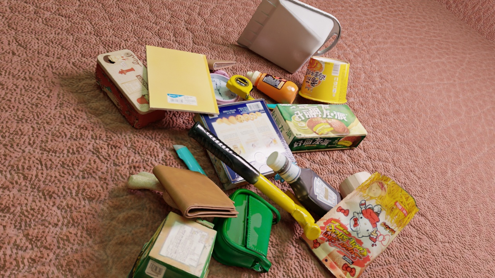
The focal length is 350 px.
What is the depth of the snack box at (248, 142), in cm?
78.1
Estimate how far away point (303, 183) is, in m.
0.707
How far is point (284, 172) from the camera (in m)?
0.745
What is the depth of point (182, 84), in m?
0.776
